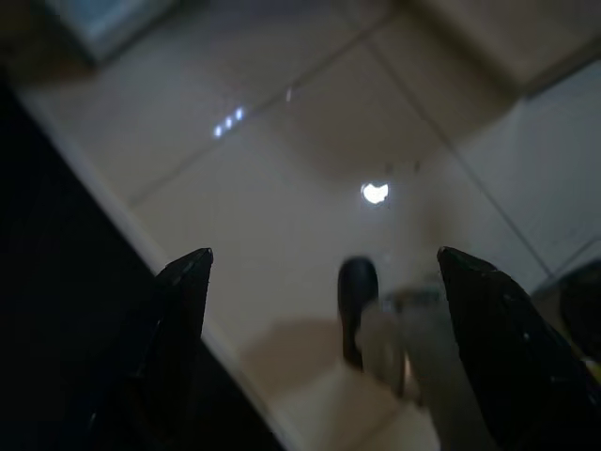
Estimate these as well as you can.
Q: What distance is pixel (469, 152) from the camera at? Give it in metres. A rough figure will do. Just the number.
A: 0.71
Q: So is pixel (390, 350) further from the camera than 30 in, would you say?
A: no
